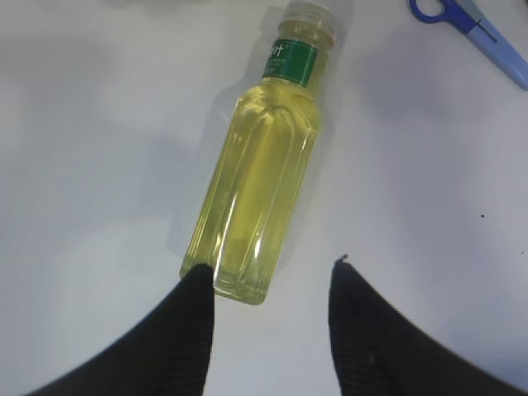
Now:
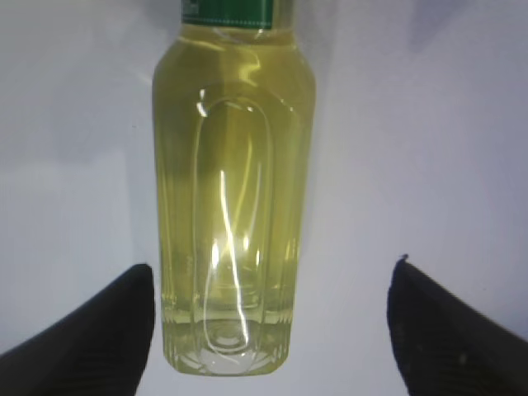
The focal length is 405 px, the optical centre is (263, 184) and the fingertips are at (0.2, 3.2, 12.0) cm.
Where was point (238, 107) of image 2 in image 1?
[280, 114]
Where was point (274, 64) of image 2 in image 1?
[303, 103]
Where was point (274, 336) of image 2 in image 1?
[259, 277]
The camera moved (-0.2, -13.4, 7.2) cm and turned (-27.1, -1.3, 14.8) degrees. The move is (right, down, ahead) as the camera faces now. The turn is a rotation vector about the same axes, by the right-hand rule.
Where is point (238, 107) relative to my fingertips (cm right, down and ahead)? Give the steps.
Match in image 1: (280, 114)
Lens distortion: small
With the camera's turn undone = (280, 114) rotated by (27.1, 1.3, -14.8) degrees = (243, -122)
Parallax in y = -122 - 107 = -229 px
Pixels from centre = -122 - 184 = -306 px
Depth = (focal length * move down - pixels from centre * move ahead) / parallax = (405 * (-13.4) - (-306) * 7.2) / (-229) = (-5427 - (-2203.2)) / (-229) = -3223.8 / (-229) = 14.1 cm
Right of the camera = (x - centre x) * depth / focal length = (238 - 263) * 14.1 / 405 = -0.9 cm
Down from the camera = (y - centre y) * depth / focal length = (107 - 184) * 14.1 / 405 = -2.7 cm
From the fingertips = (right, down, depth) - fingertips = (-0.9, -2.7, 14.1) - (0.2, 3.2, 12.0) = (-1.1, -5.9, 2.1) cm
Would closing now pinch that exact spot? no
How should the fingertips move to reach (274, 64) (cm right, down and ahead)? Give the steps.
Match in image 1: (303, 103)
Lens distortion: small
With the camera's turn undone = (303, 103) rotated by (27.1, 1.3, -14.8) degrees = (267, -147)
Parallax in y = -147 - 64 = -211 px
Pixels from centre = -147 - 184 = -331 px
Depth = (focal length * move down - pixels from centre * move ahead) / parallax = (405 * (-13.4) - (-331) * 7.2) / (-211) = (-5427 - (-2383.2)) / (-211) = -3043.8 / (-211) = 14.4 cm
Right of the camera = (x - centre x) * depth / focal length = (274 - 263) * 14.4 / 405 = 0.4 cm
Down from the camera = (y - centre y) * depth / focal length = (64 - 184) * 14.4 / 405 = -4.3 cm
From the fingertips = (right, down, depth) - fingertips = (0.4, -4.3, 14.4) - (0.2, 3.2, 12.0) = (0.2, -7.5, 2.4) cm
Would closing now pinch that exact spot? no
